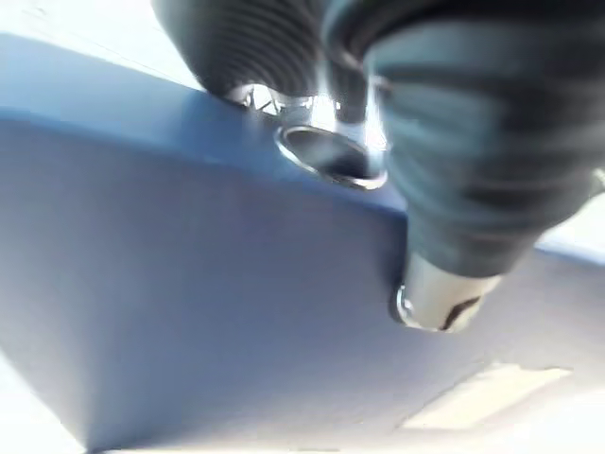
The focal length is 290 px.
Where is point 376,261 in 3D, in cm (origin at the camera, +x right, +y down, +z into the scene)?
(2.0, 0.5, 8.8)

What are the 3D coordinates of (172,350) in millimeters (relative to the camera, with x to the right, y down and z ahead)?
(-52, 41, 114)

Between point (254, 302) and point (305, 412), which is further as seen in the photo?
point (305, 412)

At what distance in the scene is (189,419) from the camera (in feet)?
0.528

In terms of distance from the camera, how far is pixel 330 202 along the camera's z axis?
74mm

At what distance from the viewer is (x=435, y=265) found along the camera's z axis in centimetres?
7.5

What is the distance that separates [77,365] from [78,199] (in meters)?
0.087

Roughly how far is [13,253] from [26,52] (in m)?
0.053

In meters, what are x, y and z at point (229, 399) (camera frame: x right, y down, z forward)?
(-0.039, 0.077, 0.146)

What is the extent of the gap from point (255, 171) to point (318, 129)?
0.037 m

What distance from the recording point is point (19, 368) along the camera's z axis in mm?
120

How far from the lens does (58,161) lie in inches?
2.54

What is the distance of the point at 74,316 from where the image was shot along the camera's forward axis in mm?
99

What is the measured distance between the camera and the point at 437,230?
6.9cm

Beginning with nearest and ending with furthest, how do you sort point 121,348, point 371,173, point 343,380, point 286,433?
point 371,173, point 121,348, point 343,380, point 286,433

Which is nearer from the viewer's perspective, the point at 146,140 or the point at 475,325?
the point at 146,140

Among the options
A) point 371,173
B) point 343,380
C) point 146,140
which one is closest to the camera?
point 146,140

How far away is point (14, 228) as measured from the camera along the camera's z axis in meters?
0.075

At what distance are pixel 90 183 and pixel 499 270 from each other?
98mm

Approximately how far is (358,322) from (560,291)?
0.233 ft

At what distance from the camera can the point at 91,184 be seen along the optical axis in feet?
0.224

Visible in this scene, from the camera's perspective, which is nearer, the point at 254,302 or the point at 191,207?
the point at 191,207
